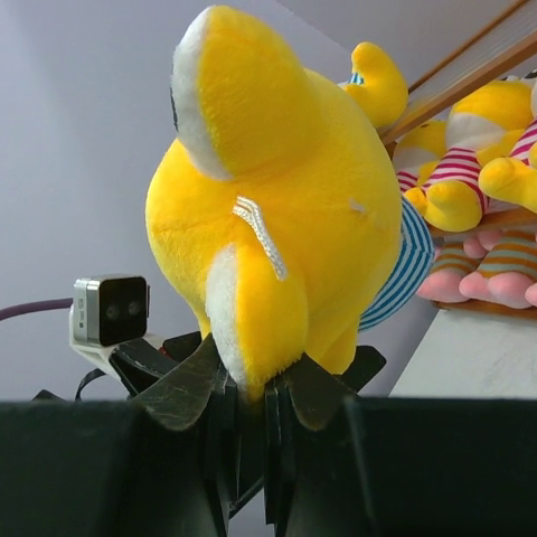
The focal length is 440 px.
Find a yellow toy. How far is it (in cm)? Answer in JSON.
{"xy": [274, 196], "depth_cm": 10.8}
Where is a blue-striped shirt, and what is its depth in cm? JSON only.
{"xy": [416, 256], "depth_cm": 17.9}
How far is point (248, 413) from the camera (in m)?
0.10
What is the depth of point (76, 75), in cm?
67.5
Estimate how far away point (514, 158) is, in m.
0.38
